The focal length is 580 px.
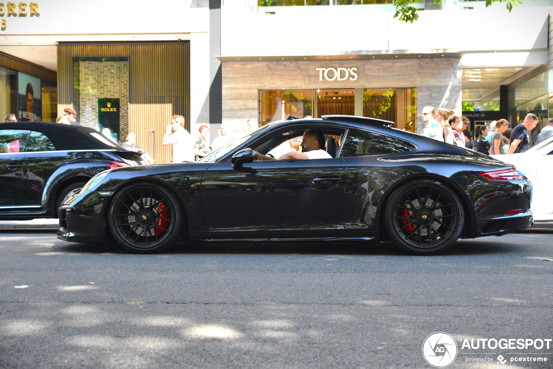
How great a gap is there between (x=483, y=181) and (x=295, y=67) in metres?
12.2

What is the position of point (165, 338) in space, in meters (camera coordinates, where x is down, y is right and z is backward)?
(0.79, -0.57, -3.01)

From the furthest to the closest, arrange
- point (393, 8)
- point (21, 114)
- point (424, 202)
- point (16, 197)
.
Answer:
point (21, 114), point (393, 8), point (16, 197), point (424, 202)

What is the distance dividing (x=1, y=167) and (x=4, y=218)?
68cm

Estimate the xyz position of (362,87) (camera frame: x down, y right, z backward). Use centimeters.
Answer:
(-283, 252, -1711)

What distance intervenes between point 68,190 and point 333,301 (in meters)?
5.09

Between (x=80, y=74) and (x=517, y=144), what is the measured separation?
45.9 feet

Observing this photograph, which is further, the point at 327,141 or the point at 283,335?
the point at 327,141

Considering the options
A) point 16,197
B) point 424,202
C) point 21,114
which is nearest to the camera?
point 424,202

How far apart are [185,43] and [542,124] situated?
1121cm

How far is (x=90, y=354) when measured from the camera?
2781 millimetres

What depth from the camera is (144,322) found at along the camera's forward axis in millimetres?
3305

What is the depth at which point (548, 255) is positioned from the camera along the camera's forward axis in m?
5.60

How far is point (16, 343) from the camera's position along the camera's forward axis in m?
2.96

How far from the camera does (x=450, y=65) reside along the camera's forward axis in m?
16.8

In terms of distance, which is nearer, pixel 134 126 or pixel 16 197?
pixel 16 197

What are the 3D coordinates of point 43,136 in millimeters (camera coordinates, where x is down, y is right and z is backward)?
(-648, -3185, -7969)

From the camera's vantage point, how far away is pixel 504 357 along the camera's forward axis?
2.73m

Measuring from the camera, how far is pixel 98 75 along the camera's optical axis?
62.2 ft

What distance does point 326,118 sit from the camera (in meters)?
5.89

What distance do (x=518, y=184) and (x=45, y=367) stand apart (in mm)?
4564

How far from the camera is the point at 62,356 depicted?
2.76 meters

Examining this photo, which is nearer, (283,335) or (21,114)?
(283,335)
